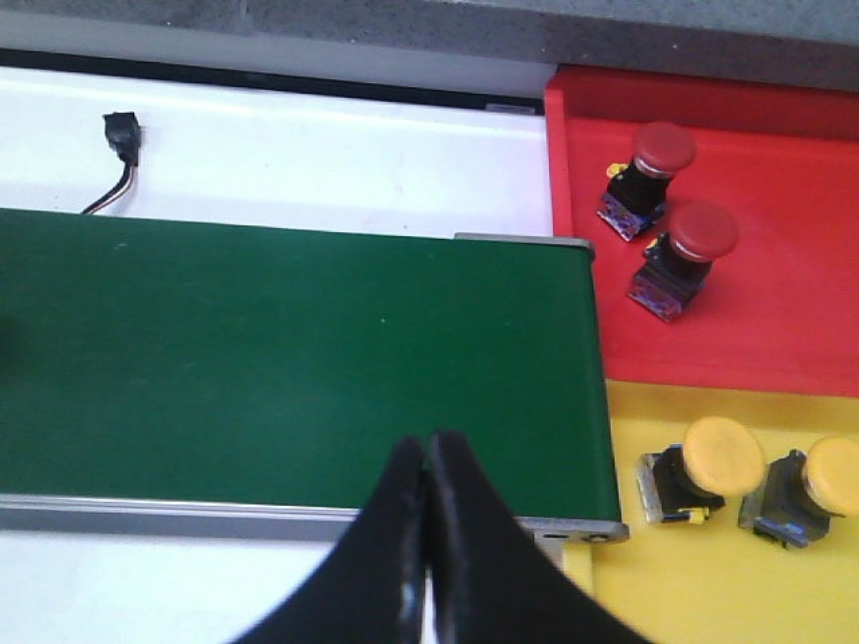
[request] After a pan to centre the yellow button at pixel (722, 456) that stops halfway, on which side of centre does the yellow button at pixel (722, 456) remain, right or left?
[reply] right
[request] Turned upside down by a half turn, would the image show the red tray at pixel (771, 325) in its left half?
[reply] yes
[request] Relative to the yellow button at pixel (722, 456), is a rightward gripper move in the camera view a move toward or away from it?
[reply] toward
